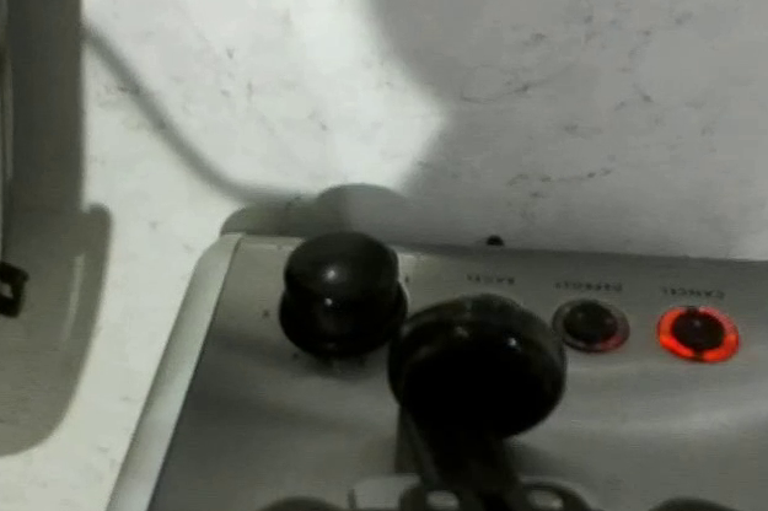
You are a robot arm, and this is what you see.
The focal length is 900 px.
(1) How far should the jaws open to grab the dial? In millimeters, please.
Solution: 28
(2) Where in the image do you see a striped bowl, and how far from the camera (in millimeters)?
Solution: No striped bowl in this image
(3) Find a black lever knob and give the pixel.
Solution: 479,366
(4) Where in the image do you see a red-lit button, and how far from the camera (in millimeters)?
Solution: 697,334, 195 millimetres
